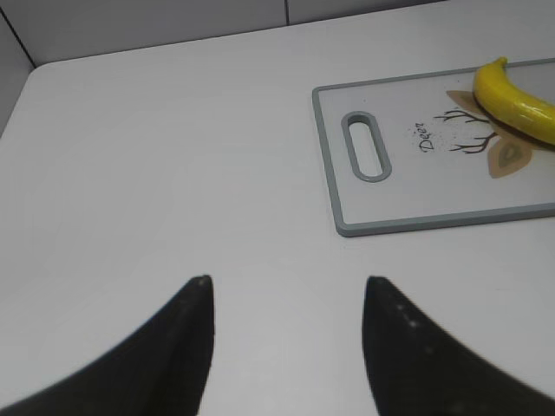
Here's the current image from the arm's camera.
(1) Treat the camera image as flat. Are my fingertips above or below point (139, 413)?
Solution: In the camera image, the fingertips are above point (139, 413).
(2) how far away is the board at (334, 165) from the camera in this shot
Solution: The camera is 450 millimeters from the board at (334, 165).
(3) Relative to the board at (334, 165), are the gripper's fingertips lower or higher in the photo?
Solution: In the photo, the gripper's fingertips appear lower than the board at (334, 165).
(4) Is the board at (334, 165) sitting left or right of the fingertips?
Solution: That's right.
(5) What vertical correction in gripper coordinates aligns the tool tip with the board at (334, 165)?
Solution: The TCP, moving up or down in gripper coordinates to center on the board at (334, 165), needs to go 56 millimeters down.
